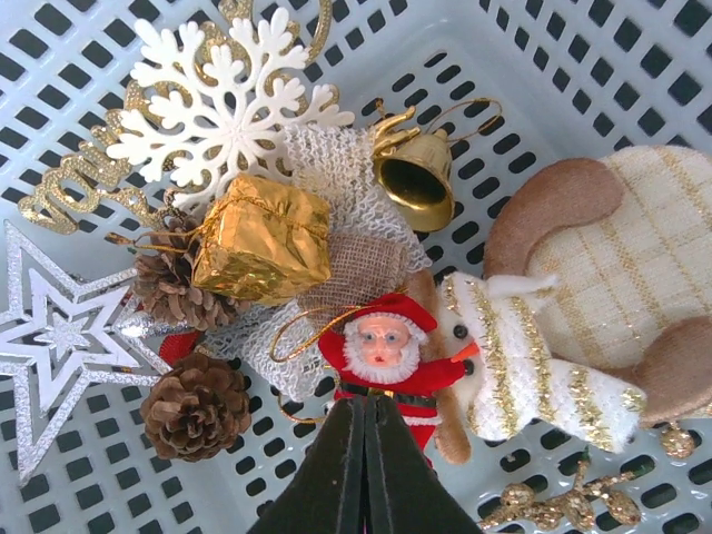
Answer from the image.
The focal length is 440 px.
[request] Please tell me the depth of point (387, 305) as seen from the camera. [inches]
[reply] 5.6 inches or so.
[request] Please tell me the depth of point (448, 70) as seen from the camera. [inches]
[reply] 6.8 inches or so.
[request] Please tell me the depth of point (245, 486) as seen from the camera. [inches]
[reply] 7.0 inches or so.
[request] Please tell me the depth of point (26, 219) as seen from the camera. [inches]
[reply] 6.5 inches or so.
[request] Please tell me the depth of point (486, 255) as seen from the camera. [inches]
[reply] 5.4 inches or so.
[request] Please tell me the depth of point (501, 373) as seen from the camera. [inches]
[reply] 5.3 inches or so.
